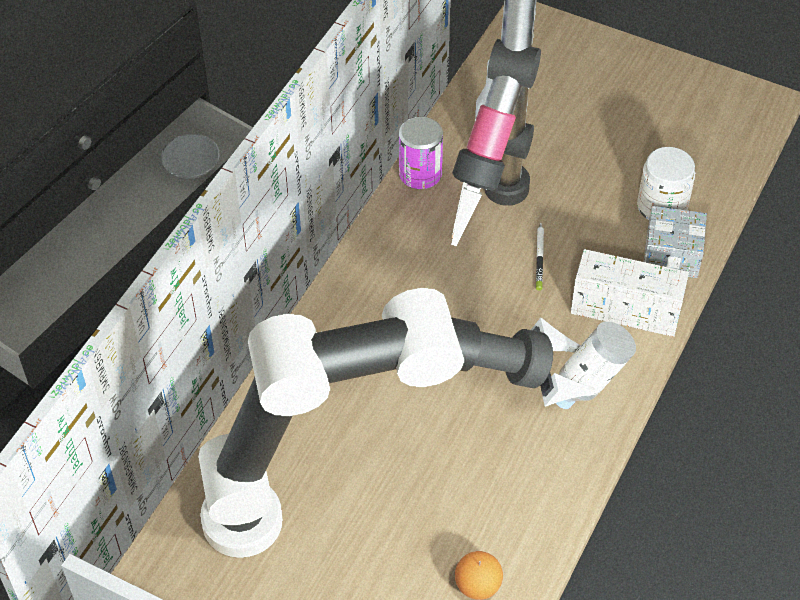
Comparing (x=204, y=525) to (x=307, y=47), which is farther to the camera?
(x=307, y=47)

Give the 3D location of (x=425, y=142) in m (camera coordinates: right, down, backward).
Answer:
(0.042, -0.262, -2.611)

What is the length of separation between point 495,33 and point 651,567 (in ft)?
3.48

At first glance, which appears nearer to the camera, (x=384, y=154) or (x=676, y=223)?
(x=676, y=223)

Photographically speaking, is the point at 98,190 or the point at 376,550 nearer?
the point at 376,550

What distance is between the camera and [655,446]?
10.412ft

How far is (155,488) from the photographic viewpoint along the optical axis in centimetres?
265.1

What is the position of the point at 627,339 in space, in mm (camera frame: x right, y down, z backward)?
(312, 54, -2151)

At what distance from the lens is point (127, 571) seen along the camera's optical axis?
2.26 m

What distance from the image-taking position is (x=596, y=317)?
2523 mm

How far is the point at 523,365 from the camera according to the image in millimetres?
2122

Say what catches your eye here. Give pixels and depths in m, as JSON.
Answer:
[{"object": "box", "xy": [629, 292], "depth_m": 2.449}, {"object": "can", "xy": [420, 152], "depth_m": 2.614}]

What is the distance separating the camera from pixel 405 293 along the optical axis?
2.07 metres

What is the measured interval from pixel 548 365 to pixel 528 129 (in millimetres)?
575

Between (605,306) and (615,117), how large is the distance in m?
0.45

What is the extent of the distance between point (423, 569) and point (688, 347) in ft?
4.07

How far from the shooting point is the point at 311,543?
228.6 cm

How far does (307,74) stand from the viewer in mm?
2583
